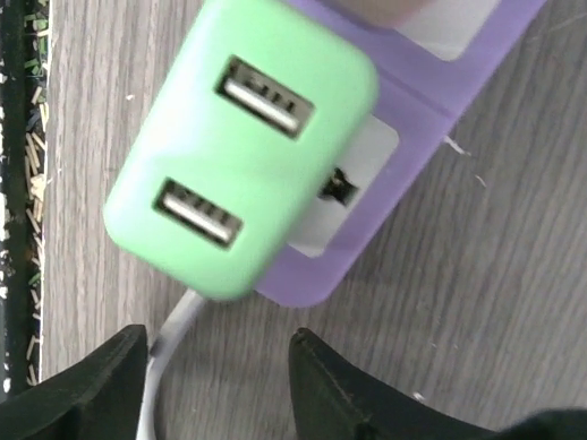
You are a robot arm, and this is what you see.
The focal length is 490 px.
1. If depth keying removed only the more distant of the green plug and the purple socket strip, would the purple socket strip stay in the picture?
no
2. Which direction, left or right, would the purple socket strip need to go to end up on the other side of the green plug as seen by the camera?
left
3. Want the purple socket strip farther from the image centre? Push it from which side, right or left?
left
